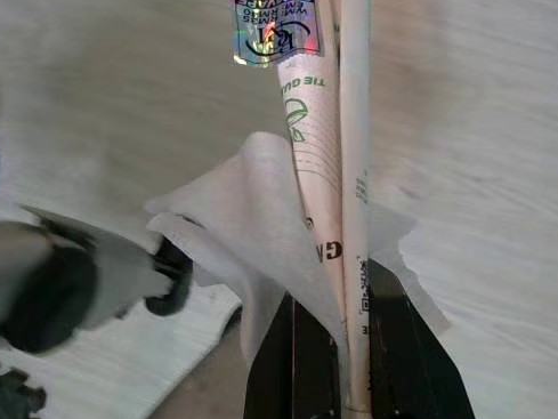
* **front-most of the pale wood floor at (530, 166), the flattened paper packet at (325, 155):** the flattened paper packet
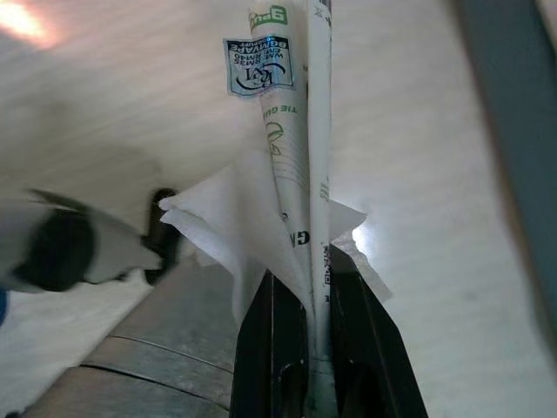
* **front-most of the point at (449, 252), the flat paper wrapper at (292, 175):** the flat paper wrapper at (292, 175)
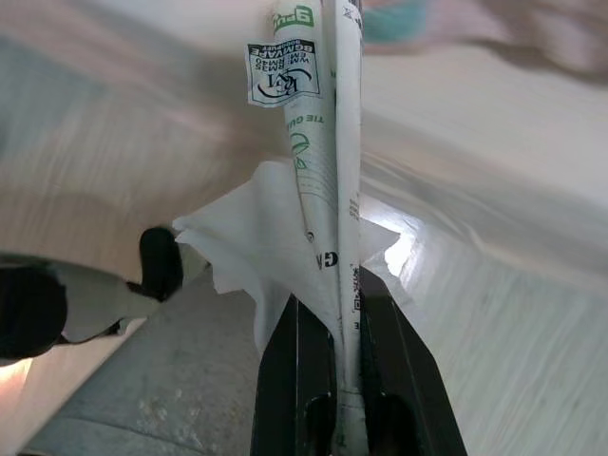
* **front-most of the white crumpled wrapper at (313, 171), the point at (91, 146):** the white crumpled wrapper at (313, 171)
